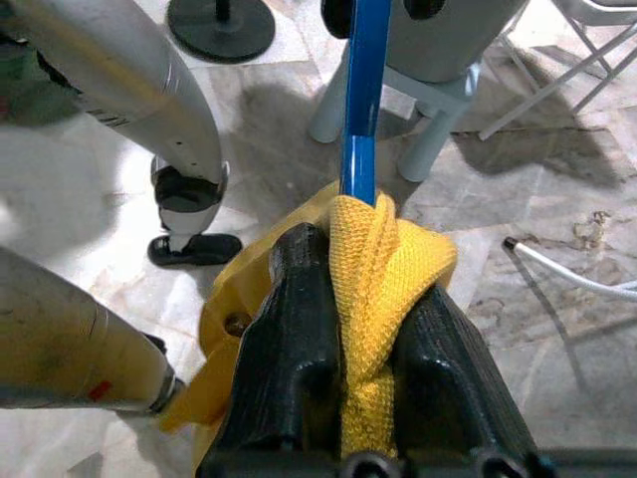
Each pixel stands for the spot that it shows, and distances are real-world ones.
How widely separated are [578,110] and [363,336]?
58.54 inches

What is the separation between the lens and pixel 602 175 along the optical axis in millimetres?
1175

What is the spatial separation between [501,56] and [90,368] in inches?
56.63

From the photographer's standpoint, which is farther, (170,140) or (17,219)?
(17,219)

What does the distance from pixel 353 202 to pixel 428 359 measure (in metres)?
0.031

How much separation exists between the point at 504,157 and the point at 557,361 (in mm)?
547

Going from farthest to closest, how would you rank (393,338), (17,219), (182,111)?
(17,219), (182,111), (393,338)

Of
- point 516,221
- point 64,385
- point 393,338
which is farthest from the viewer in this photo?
point 516,221

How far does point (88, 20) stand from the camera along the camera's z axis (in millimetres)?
272

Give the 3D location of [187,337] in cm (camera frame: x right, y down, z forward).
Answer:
(-25.4, 19.9, 78.1)

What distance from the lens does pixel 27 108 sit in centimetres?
91.6

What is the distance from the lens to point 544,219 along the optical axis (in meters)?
1.069

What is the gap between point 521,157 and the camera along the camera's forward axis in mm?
1135

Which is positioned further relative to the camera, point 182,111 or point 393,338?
point 182,111

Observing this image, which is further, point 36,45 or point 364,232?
point 36,45

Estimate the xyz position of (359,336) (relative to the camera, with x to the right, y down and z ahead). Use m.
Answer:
(0.006, 0.015, 0.061)

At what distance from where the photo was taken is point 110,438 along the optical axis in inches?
27.41

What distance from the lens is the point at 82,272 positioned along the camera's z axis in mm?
790

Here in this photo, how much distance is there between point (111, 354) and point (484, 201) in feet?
3.174

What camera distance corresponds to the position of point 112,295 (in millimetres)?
783

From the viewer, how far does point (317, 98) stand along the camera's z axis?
1.082 m

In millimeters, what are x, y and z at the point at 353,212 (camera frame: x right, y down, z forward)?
(6, -4, 73)

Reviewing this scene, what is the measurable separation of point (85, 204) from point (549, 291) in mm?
1094
